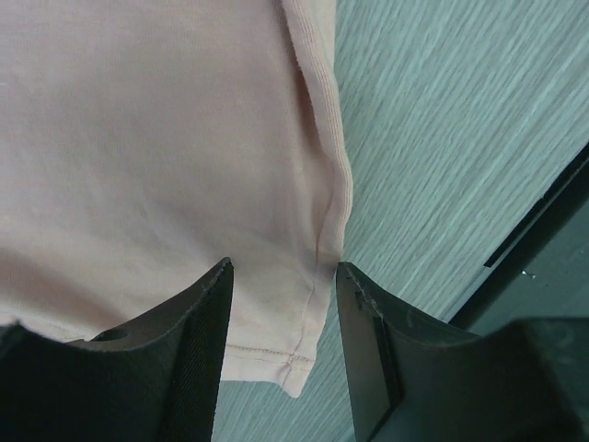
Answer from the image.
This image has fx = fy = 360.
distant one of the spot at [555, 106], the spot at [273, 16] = spot at [555, 106]
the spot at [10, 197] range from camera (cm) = 13.3
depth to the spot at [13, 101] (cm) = 11.4
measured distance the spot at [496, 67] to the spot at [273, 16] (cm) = 7.6
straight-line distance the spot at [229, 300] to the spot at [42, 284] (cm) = 8.5
